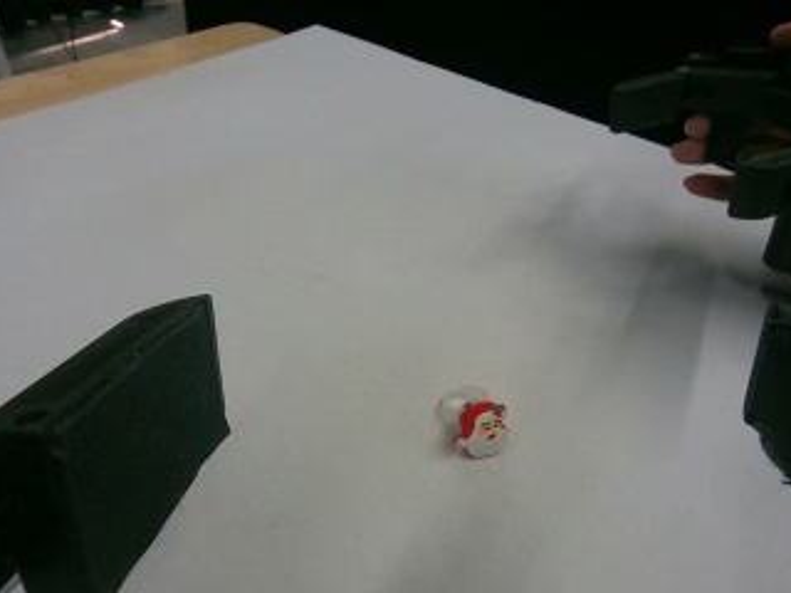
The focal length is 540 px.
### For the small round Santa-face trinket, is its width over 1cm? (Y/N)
Y

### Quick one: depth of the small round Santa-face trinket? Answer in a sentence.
The camera is 20.6cm from the small round Santa-face trinket.

